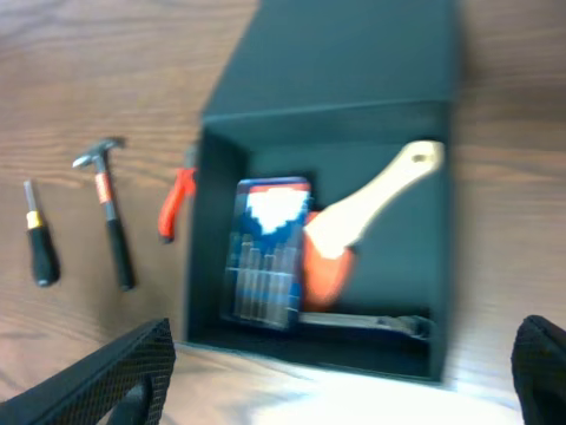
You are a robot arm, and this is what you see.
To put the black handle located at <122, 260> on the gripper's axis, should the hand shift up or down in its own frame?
It's down.
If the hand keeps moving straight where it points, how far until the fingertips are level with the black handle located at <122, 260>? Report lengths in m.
The black handle located at <122, 260>: 0.284 m.
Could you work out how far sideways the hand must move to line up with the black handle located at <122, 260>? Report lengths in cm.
It's 22.1 cm to the left.
